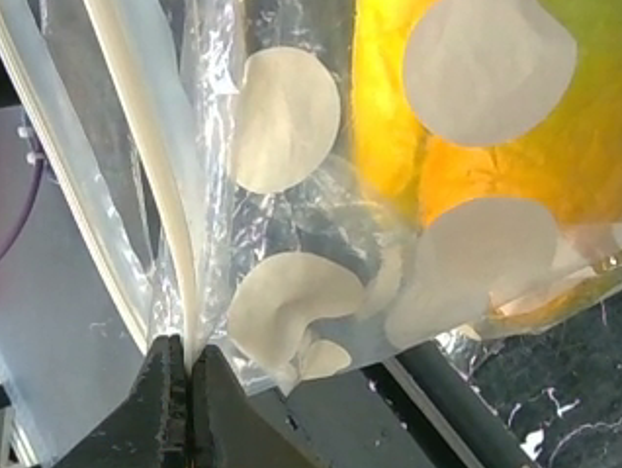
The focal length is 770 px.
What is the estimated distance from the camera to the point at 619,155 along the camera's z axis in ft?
0.58

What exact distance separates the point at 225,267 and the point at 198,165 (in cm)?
1.8

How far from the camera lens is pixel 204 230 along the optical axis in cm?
13.1

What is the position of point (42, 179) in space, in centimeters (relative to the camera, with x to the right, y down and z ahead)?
(-21.5, -4.4, 59.1)

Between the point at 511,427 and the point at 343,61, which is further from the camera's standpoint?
the point at 511,427

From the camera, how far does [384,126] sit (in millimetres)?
158

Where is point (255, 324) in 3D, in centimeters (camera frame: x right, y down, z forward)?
(-1.1, 1.7, 14.4)

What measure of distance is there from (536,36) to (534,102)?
0.52 inches

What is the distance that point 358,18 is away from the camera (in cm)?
15.3

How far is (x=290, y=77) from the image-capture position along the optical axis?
0.15 metres

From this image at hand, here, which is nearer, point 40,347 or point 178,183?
point 178,183

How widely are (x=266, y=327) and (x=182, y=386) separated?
0.03m

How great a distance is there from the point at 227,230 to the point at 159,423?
0.148ft

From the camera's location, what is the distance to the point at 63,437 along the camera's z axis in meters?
0.69

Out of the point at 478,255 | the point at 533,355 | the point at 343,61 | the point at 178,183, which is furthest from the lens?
the point at 533,355

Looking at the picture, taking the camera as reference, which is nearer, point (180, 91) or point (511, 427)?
point (180, 91)

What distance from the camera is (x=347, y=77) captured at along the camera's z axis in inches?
6.07

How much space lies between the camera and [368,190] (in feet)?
0.52

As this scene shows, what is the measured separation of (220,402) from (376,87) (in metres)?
0.08

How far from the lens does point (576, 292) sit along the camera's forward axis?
0.20 m

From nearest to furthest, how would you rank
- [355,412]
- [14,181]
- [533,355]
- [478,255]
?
1. [478,255]
2. [533,355]
3. [355,412]
4. [14,181]

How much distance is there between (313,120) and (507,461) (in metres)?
0.20

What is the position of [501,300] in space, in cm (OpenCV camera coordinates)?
(4.3, 1.5, 18.4)
